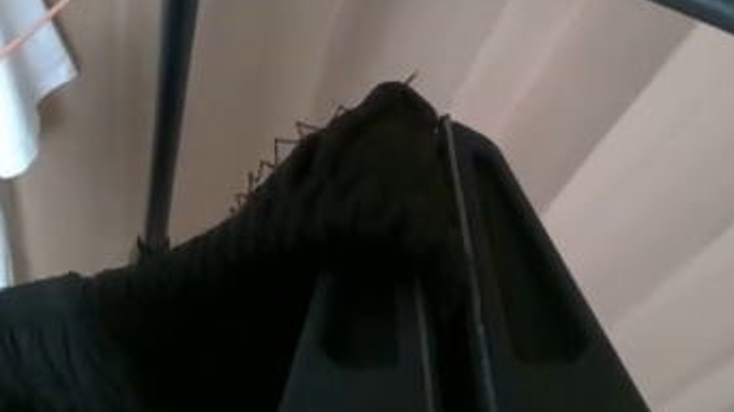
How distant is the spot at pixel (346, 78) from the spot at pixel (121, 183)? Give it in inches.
16.9
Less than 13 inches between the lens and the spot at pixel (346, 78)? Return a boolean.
False
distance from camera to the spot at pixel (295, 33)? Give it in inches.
26.5
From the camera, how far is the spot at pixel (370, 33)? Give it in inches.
25.8
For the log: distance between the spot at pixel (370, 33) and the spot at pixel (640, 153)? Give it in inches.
11.4
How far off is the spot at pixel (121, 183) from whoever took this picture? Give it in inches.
38.2
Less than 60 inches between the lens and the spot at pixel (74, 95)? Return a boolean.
True
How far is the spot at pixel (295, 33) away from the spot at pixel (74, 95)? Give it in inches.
11.7
